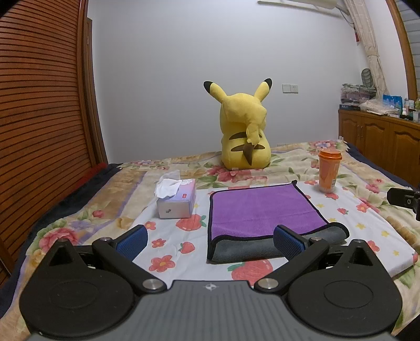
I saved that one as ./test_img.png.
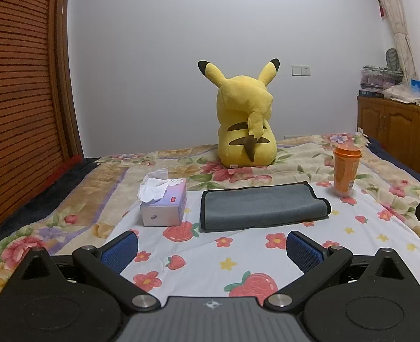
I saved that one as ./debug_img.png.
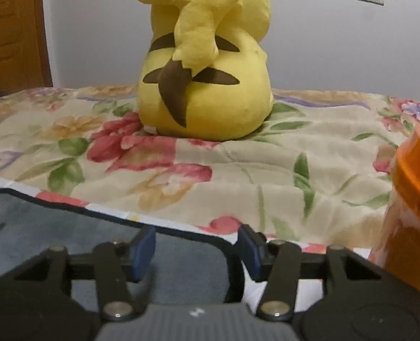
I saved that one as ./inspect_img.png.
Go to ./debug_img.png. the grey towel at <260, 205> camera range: 545 millimeters
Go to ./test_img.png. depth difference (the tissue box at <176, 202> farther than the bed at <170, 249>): 107 millimeters
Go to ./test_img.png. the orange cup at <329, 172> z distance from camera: 542 millimeters
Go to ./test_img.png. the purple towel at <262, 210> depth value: 522 millimeters
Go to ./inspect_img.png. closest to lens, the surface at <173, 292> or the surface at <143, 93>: the surface at <173, 292>
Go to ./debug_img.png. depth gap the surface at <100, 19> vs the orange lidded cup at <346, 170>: 968 millimeters
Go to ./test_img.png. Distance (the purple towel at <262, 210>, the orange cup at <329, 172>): 260 millimeters
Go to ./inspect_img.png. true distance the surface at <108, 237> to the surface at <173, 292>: 81 millimeters
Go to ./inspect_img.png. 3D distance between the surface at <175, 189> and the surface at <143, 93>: 194 millimeters
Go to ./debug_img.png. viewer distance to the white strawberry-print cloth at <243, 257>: 398 millimeters
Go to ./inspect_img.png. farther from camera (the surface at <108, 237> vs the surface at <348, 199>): the surface at <348, 199>
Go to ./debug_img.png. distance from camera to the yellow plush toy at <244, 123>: 861 millimeters
